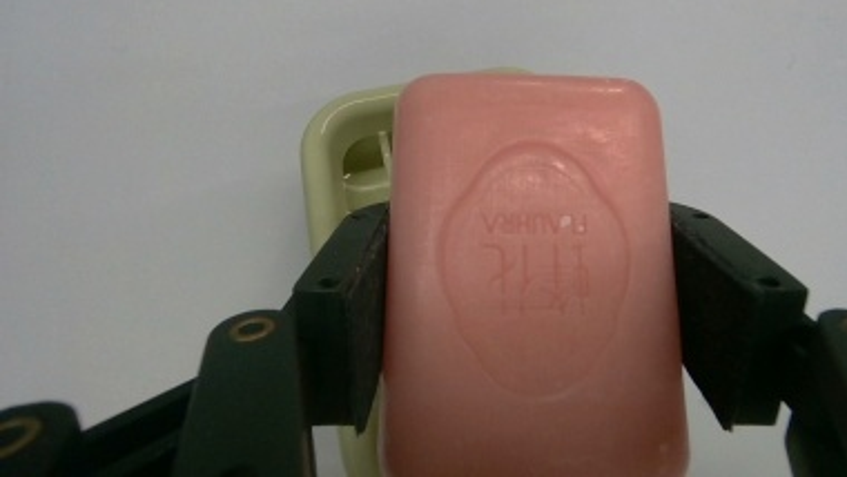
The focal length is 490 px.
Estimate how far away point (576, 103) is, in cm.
8.3
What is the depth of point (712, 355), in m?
0.076
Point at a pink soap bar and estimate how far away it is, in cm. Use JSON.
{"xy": [533, 371], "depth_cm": 7.3}
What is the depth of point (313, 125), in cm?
14.8
